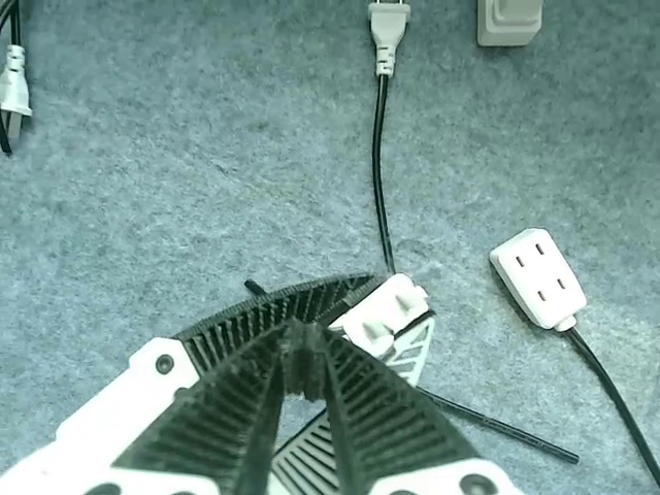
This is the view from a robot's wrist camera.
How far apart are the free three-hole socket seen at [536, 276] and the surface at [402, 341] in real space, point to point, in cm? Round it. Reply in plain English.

Best guess: 14 cm.

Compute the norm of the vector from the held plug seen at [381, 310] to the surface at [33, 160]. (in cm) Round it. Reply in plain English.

I get 26 cm.

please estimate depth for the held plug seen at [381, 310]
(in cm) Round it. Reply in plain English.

The held plug seen at [381, 310] sits about 13 cm away.

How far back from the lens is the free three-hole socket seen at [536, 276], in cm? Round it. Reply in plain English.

Maybe 24 cm.

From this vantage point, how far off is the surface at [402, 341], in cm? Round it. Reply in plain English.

13 cm from the camera.

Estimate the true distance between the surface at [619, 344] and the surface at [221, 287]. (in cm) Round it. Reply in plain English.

Estimated: 23 cm.

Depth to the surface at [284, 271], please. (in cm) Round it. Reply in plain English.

Somewhere near 27 cm.

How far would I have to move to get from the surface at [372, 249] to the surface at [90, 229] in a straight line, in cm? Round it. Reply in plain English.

17 cm

